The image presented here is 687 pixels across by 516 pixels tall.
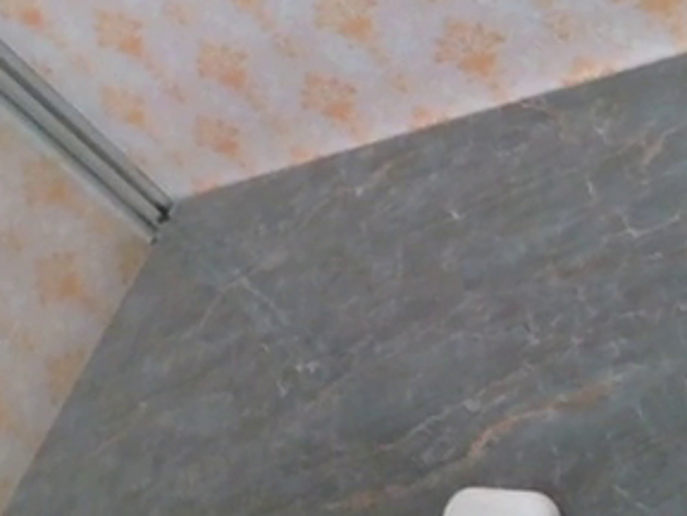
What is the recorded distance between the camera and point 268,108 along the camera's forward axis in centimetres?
81.2

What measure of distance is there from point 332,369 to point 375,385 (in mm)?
44

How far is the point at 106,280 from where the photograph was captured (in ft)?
3.130

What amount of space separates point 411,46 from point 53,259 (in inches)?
16.79

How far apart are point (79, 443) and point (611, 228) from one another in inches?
17.92

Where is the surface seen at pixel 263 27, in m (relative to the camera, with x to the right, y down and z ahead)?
(-0.062, -0.178, 0.740)

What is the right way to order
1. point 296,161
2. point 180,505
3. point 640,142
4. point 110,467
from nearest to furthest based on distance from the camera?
point 640,142
point 180,505
point 110,467
point 296,161

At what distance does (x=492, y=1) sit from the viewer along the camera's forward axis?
2.088 feet

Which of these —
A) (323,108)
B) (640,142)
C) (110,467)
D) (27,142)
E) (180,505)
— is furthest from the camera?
(27,142)

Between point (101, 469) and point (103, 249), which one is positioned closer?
point (101, 469)

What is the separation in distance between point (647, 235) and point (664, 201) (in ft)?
0.077

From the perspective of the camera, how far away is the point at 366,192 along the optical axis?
2.339ft

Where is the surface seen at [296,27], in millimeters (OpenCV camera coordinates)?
(-35, -175, 727)

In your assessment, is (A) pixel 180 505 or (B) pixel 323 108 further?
(B) pixel 323 108

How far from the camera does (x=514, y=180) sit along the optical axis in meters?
0.603

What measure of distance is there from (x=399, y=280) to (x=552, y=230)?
0.366 ft

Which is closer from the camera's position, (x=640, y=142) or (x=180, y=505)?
(x=640, y=142)

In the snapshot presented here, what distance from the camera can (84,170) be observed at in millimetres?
944

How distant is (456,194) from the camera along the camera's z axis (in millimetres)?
635

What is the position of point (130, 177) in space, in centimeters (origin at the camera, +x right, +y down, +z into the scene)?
(-21.5, -8.0, 96.0)

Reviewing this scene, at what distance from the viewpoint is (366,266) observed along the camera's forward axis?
64.7 cm

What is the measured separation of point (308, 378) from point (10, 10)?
463 millimetres

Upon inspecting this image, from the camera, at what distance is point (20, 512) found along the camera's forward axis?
73.5 centimetres
